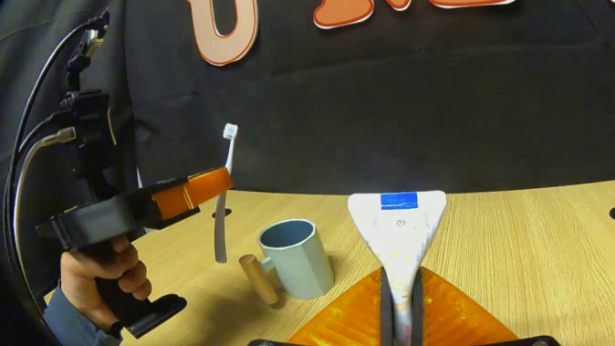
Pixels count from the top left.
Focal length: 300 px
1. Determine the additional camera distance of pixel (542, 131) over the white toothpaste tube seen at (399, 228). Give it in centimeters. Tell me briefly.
I'd say 21.6 centimeters.
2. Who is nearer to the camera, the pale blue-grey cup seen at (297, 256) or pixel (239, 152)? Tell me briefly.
The pale blue-grey cup seen at (297, 256) is closer.
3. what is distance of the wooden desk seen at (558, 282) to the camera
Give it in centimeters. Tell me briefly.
21.4 centimeters, roughly.
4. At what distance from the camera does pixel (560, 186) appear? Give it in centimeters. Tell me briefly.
Around 37.4 centimeters.
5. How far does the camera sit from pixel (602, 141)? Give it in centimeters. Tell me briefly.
It's about 29.0 centimeters away.
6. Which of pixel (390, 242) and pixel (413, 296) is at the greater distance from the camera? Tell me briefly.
Probably pixel (390, 242).
